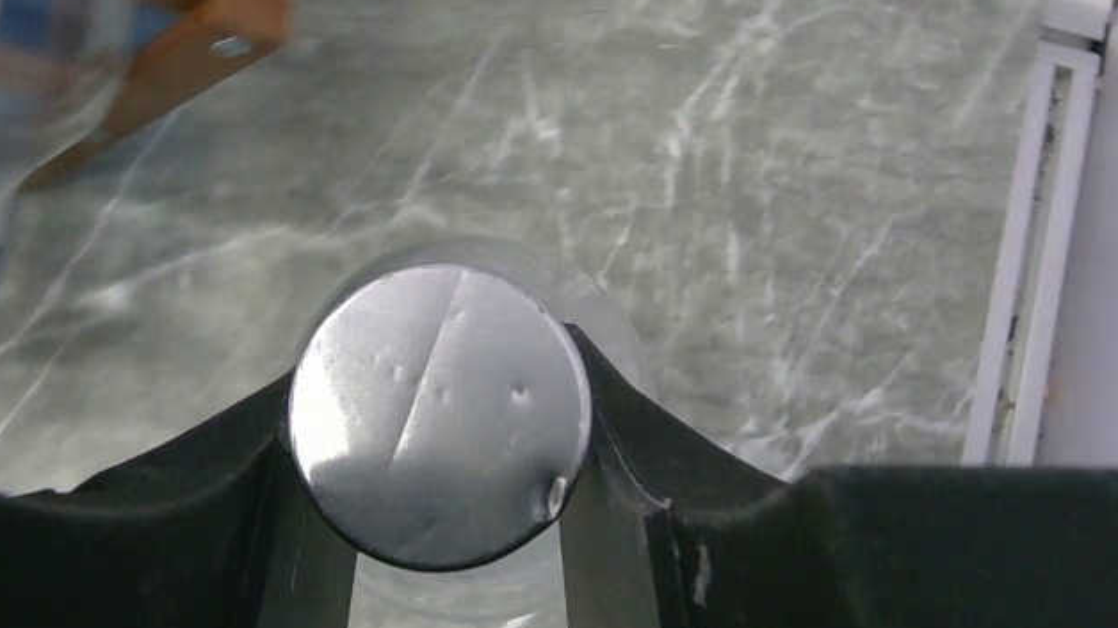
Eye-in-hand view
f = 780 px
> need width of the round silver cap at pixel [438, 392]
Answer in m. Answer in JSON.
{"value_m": 0.033}
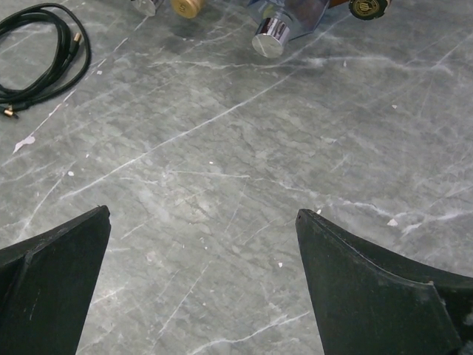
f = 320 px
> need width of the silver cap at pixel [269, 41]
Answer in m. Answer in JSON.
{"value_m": 0.031}
